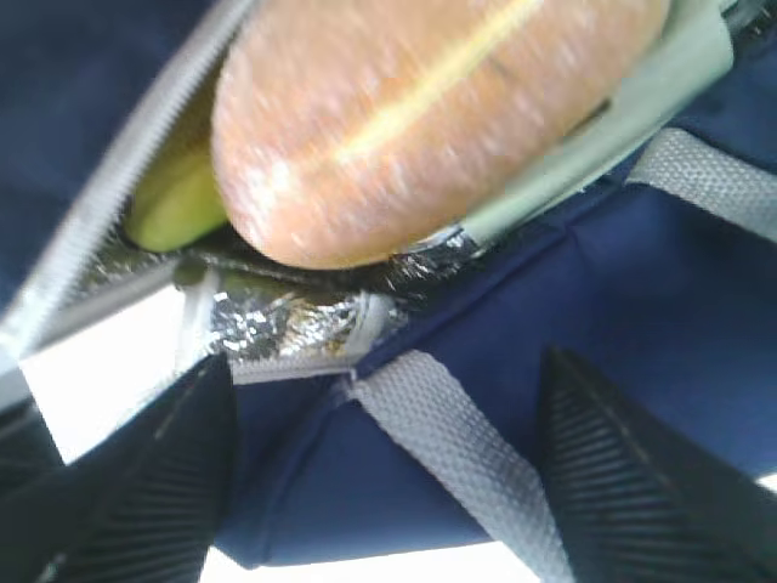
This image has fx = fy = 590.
Looking at the image, does the grey handle sit to the right of the end effector?
yes

How much should the hand move up or down, in its own frame, to line up with the grey handle? [inches]
down 0.1 inches

How far off is the grey handle from whoever took this picture? [inches]
around 4.3 inches

